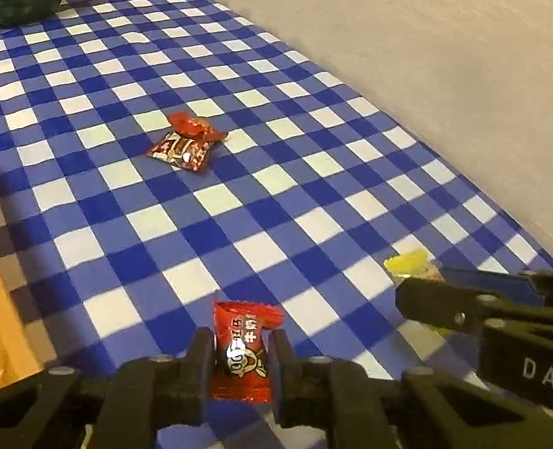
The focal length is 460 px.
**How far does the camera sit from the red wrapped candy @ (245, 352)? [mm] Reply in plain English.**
The red wrapped candy @ (245, 352) sits about 146 mm away.

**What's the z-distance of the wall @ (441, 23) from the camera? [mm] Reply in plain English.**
Close to 400 mm.

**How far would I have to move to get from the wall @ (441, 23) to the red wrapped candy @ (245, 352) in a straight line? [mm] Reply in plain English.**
389 mm

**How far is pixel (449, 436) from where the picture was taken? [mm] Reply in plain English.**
It's roughly 67 mm from the lens.

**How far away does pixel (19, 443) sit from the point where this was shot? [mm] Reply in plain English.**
I'd estimate 59 mm.

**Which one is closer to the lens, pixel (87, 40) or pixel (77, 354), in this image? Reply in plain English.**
Pixel (77, 354) sits closer.

